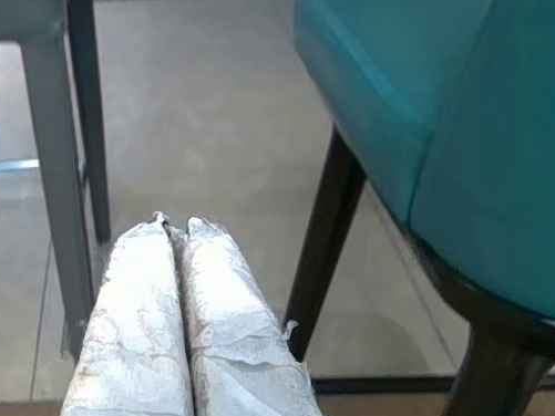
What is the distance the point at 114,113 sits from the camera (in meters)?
1.73

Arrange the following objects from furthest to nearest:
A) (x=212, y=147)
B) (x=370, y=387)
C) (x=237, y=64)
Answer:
(x=237, y=64) > (x=212, y=147) > (x=370, y=387)

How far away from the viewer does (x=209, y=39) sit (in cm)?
212.8

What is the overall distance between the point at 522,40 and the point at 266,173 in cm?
125.0

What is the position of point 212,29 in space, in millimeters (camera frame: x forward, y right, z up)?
(2176, -203, 523)

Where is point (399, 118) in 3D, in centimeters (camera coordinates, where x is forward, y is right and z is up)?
(40.1, 5.9, 4.5)

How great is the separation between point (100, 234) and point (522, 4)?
108.3 centimetres

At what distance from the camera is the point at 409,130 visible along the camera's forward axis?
391 millimetres

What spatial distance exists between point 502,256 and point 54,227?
0.55 metres

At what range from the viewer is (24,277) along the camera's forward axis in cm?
118.7

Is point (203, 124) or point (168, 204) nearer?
point (168, 204)

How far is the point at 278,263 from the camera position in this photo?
50.80 inches

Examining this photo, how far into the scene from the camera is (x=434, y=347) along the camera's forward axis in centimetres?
114.3

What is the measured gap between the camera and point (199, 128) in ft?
5.51

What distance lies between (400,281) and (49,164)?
0.71 metres

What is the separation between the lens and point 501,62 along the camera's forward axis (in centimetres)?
30.4

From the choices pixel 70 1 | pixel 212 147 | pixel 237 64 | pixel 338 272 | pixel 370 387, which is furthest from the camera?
pixel 237 64

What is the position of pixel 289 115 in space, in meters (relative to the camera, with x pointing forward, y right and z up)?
(1.759, 0.016, 0.215)

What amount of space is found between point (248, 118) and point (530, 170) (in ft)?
4.72

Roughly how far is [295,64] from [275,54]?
8.3 cm

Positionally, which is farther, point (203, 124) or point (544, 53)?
point (203, 124)

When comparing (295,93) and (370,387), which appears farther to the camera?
(295,93)

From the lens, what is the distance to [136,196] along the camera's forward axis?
143.4 cm
